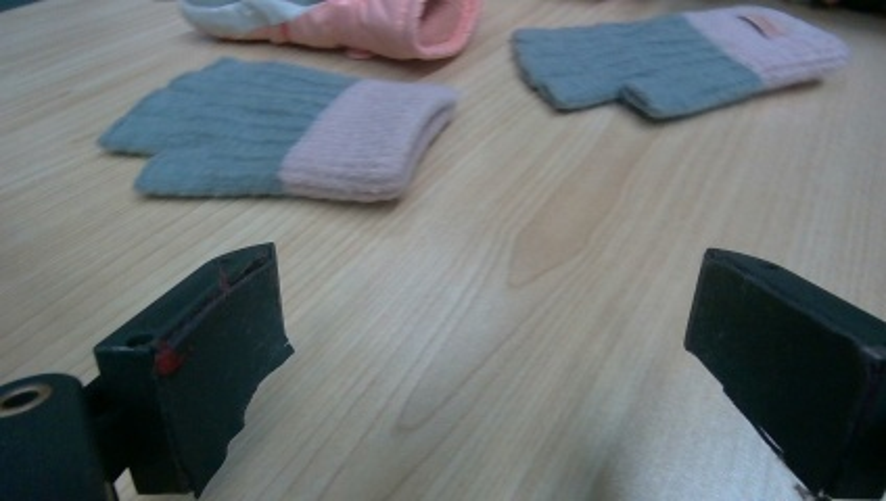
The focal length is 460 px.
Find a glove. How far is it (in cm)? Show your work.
Location: (678, 63)
Endpoints: (527, 81), (845, 47)
Size in the image = sqrt((845 - 527)^2 + (81 - 47)^2) = 320 px
True size ≈ 16.0 cm
Distance = focal length * true size / size in the image = 460 * 16.0 / 320 = 23.0 cm
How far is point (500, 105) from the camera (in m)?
0.233
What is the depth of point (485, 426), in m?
0.120
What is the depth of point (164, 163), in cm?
19.4
